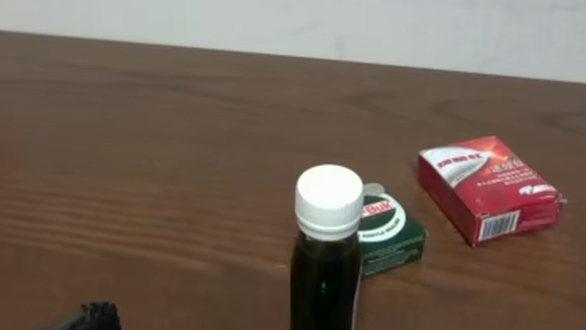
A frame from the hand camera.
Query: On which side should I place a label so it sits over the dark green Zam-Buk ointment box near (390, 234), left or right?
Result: Right
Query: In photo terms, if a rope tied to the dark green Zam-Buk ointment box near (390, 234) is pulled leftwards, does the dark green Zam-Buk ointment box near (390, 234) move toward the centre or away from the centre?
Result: Toward the centre
